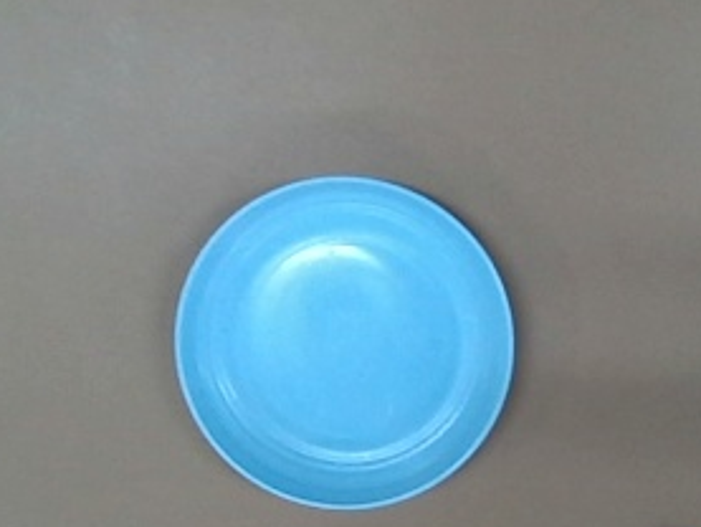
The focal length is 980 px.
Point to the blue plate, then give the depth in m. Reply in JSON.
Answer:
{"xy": [347, 340], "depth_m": 0.600}

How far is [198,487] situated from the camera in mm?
624

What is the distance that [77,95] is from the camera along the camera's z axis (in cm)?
60.5

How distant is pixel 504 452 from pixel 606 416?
0.218ft

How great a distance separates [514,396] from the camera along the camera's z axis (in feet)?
1.967

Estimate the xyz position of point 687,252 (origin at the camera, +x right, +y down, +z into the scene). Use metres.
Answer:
(0.204, -0.007, 0.582)

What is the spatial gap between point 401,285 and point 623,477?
0.605 ft

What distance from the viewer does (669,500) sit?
1.961 ft

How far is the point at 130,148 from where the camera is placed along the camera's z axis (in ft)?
1.987

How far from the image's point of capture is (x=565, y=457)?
0.600m

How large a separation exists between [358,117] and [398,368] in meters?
0.153

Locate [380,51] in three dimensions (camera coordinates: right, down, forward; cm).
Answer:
(1.9, -12.5, 58.7)

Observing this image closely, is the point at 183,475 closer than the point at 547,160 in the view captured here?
No

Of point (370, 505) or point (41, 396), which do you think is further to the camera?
point (41, 396)

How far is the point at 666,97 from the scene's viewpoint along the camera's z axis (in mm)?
574

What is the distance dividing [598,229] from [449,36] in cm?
14.6

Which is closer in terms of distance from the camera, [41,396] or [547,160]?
[547,160]

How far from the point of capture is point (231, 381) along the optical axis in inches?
23.88
